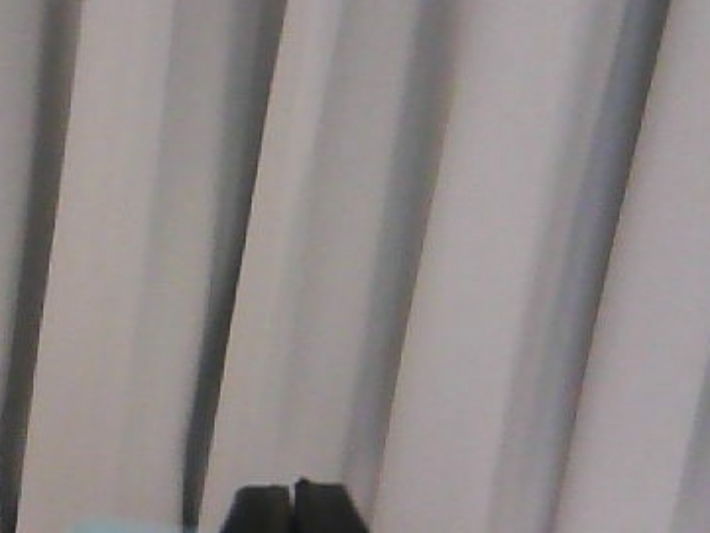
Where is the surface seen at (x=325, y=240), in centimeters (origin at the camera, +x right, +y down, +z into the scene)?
(-1.9, -1.7, 63.7)

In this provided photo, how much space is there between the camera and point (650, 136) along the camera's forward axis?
0.626 meters

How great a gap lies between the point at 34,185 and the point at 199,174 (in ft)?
0.380

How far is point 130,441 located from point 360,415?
160 mm

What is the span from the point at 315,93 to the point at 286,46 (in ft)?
0.118

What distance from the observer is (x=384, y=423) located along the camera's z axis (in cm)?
68.6

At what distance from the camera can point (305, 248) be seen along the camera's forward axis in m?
0.627

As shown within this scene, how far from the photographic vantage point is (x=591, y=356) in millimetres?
651

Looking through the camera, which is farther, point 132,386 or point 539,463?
point 539,463

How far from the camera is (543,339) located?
0.659m

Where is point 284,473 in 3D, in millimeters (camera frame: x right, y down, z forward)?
(-49, 143, 661)

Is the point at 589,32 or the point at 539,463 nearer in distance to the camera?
the point at 589,32

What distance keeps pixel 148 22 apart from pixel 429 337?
0.265 m

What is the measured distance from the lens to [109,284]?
61.9 centimetres

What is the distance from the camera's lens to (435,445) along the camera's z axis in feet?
2.135

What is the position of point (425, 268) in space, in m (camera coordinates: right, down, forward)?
(0.046, 0.001, 0.635)

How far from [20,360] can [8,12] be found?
0.753 feet

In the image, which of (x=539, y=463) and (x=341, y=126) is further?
(x=539, y=463)

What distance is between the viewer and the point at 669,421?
2.107 feet

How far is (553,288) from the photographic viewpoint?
0.652m

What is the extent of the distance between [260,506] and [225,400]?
553mm
